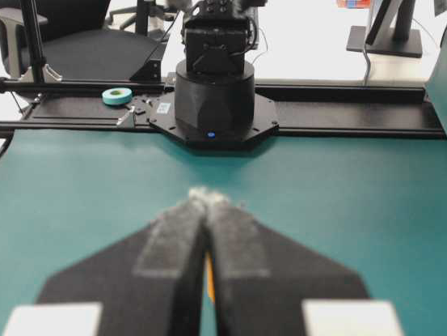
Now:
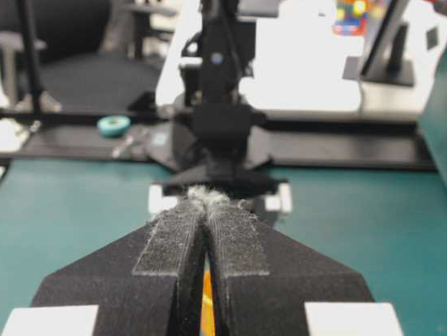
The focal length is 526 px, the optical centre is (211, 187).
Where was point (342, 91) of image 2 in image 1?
[347, 62]
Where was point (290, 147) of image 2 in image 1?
[296, 116]
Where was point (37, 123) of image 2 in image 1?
[40, 95]
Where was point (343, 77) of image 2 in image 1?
[348, 47]
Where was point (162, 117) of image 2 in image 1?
[167, 86]
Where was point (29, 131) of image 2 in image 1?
[32, 102]
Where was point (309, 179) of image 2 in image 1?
[315, 147]
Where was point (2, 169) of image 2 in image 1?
[4, 140]
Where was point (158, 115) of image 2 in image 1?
[162, 84]
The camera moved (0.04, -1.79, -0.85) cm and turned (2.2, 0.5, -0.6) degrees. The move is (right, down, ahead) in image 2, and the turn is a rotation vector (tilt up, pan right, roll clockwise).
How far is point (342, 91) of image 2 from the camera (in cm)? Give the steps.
In image 1: (347, 62)
Lens distortion: small
With the camera's turn undone = (347, 62) rotated by (-2.2, -0.5, 0.6) degrees = (342, 85)
Shift in y = 85 − 91 = -6 px, too small to triangulate
Depth ≈ 146.9 cm
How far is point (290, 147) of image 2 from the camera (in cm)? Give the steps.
In image 1: (296, 116)
Lens distortion: small
With the camera's turn undone = (296, 116) rotated by (-2.2, -0.5, 0.6) degrees = (292, 137)
Shift in y = 137 − 147 = -10 px
Pixels from centre = 137 − 187 = -50 px
Depth = (focal length × move down − pixels from centre × move ahead) / shift = (526 × (-1.79) − (-50) × (-0.85)) / (-10) = (-941.54 − 42.5) / (-10) = -984.04 / (-10) = 98.4 cm
